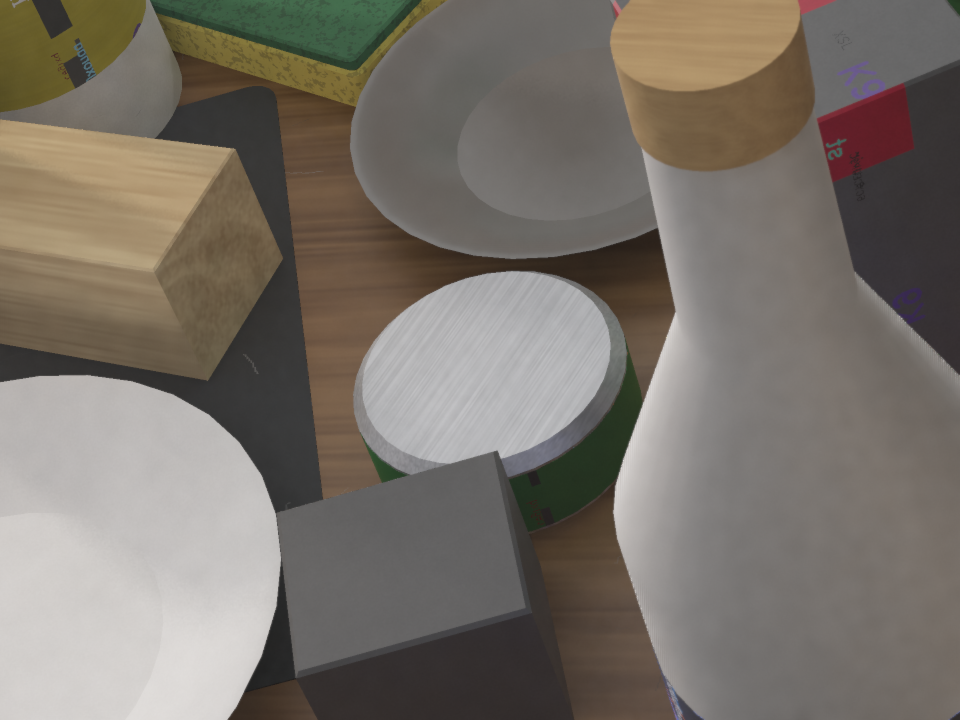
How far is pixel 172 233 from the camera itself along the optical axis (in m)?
0.745

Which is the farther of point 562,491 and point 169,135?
point 169,135

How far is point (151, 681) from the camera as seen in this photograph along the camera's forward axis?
0.687m

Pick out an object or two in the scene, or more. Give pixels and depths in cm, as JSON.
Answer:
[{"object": "block", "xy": [422, 601], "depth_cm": 61.6}]

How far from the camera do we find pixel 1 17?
2.636 ft

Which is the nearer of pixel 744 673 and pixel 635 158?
pixel 744 673

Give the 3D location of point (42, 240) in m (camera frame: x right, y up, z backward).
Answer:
(-0.143, 0.039, -0.758)

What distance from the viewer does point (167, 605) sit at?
706 mm

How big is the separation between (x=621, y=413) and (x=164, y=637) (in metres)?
0.153

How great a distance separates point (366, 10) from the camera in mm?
846

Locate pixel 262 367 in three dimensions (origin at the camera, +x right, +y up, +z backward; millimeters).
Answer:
(-72, -2, -772)

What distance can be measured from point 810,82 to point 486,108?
1.524ft

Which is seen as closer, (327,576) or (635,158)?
(327,576)

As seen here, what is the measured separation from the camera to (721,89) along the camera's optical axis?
13.90 inches

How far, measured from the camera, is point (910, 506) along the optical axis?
0.412m

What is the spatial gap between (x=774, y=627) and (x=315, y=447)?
0.339 meters

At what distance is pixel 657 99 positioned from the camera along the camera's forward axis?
358 millimetres

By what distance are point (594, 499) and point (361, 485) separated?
7.9 cm
